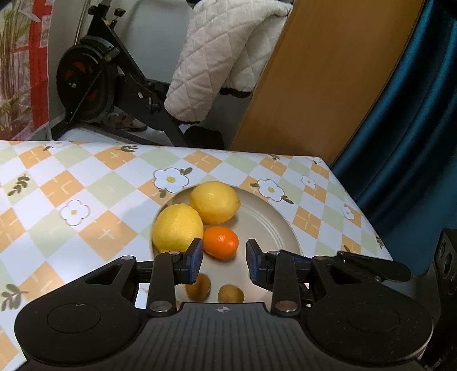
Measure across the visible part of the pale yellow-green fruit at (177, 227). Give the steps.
Physical size ≈ 5.4 cm
Opposite edges: (152, 229), (203, 226)
Size in pixels = √((203 − 152)² + (229 − 226)²) = 51 px
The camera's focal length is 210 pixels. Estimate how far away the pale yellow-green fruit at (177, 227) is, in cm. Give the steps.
Distance = focal length × physical size ÷ size in pixels = 210 × 5.4 ÷ 51 = 22.2 cm
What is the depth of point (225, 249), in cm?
24.0
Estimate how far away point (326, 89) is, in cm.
46.2
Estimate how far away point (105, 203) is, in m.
0.259
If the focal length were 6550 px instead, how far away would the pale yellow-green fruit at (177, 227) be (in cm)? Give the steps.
Distance = focal length × physical size ÷ size in pixels = 6550 × 5.4 ÷ 51 = 693.5 cm
